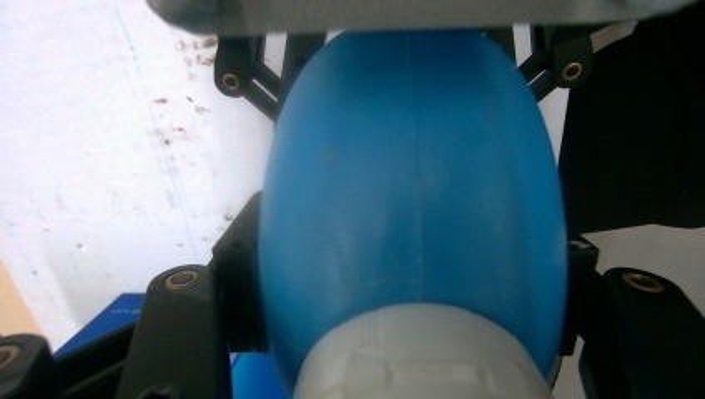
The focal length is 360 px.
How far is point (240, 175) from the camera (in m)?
0.286
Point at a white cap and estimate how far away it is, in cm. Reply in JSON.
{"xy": [423, 356], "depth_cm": 5.1}
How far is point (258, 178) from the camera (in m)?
0.286
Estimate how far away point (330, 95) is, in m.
0.069
